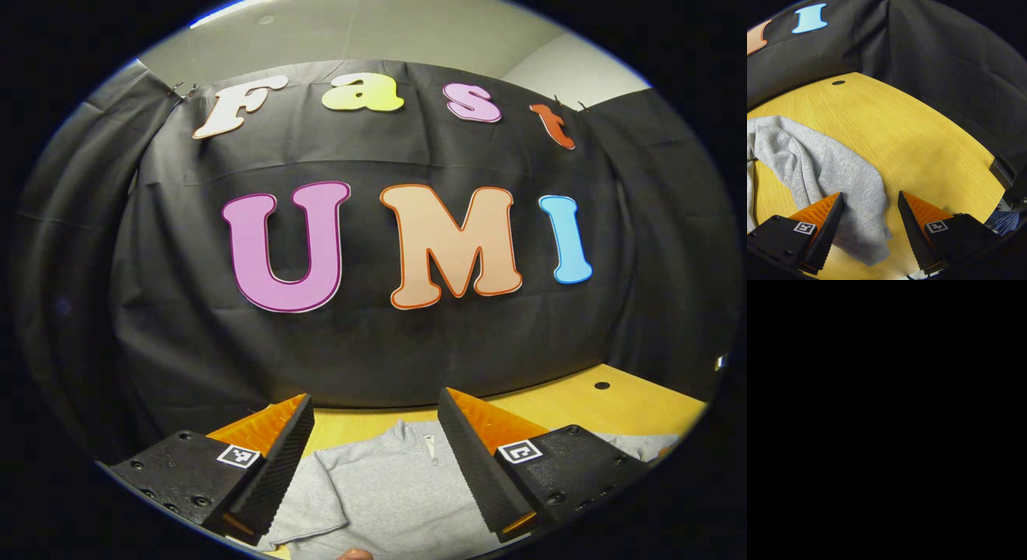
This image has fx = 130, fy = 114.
Q1. closer to camera: the table @ x=894, y=128 or pixel x=886, y=69?
[A] pixel x=886, y=69 [B] the table @ x=894, y=128
A1. [B]

Q2. From where the camera sits, does pixel x=848, y=185 lie nearer than pixel x=882, y=74?
[A] Yes [B] No
A2. [A]

Q3. Estimate depth: pixel x=791, y=174.
[A] 5 in [B] 9 in [C] 3 in
A3. [A]

Q4. Give me the range from the camera to pixel x=919, y=101.
[A] 6 in [B] 12 in
A4. [B]

Q5. How far away does pixel x=818, y=165 sit from the point where this was shot?
[A] 6 in [B] 4 in [C] 1 in [D] 2 in
A5. [A]

